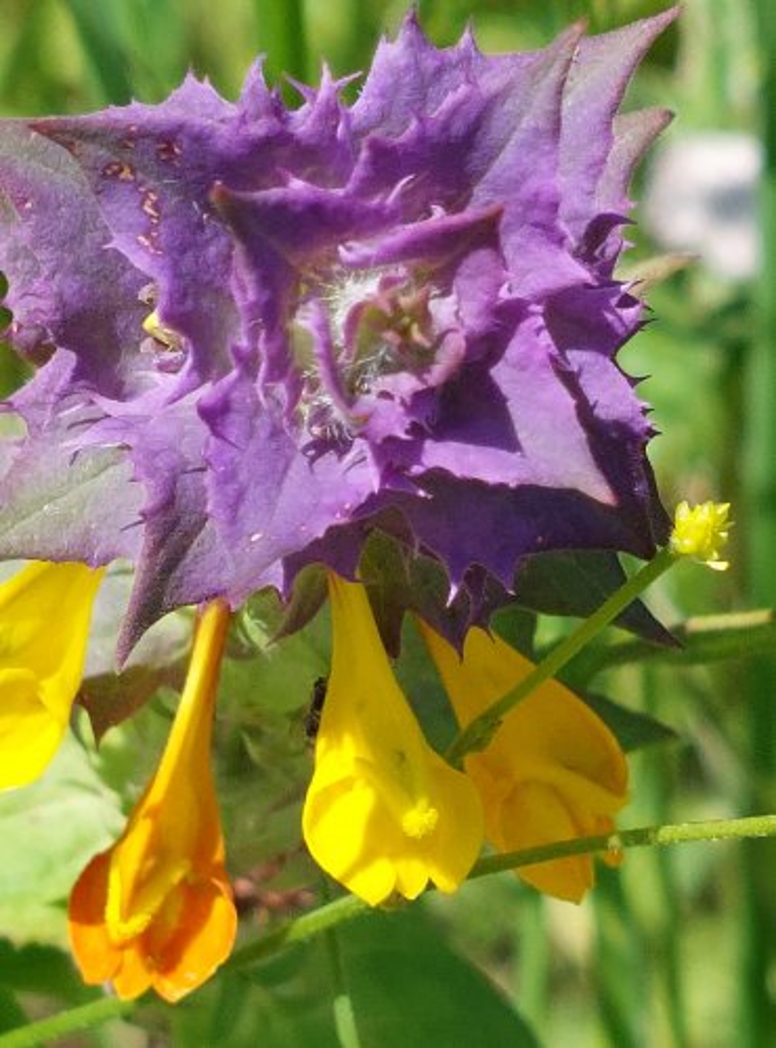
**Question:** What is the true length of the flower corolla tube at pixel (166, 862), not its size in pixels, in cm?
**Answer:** 1.7cm

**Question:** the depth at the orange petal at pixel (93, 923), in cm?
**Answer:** 11.7cm

